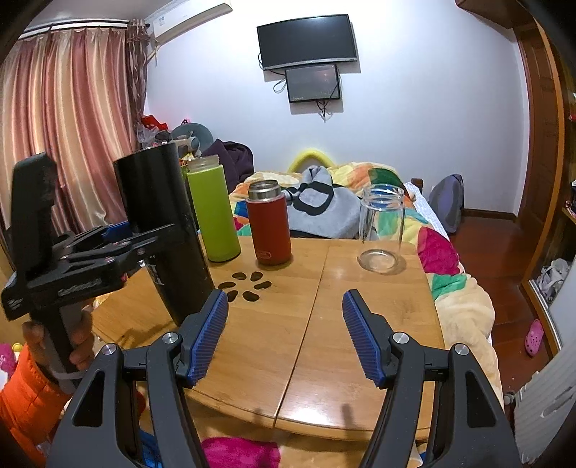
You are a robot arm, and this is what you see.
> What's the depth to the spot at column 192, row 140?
About 1.72 m.
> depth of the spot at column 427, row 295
About 0.25 m.
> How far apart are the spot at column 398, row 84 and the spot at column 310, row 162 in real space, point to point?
About 1.00 m.
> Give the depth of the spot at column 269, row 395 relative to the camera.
About 0.16 m.
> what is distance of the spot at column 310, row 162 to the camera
About 1.76 m.
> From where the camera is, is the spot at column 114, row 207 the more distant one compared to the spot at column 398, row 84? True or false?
True.
